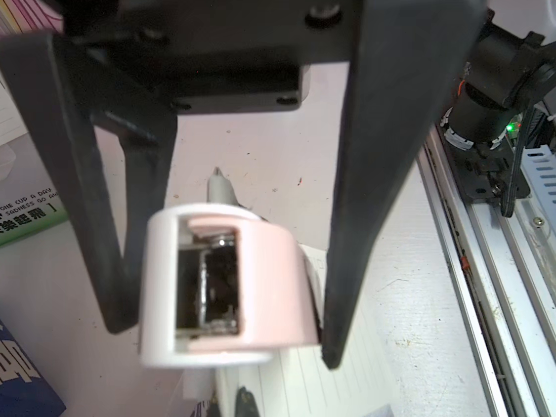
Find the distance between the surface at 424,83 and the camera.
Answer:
around 2.8 in
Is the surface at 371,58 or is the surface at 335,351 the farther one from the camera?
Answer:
the surface at 335,351
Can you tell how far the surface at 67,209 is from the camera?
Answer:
around 3.3 in
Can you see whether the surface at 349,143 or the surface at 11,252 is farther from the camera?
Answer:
the surface at 11,252
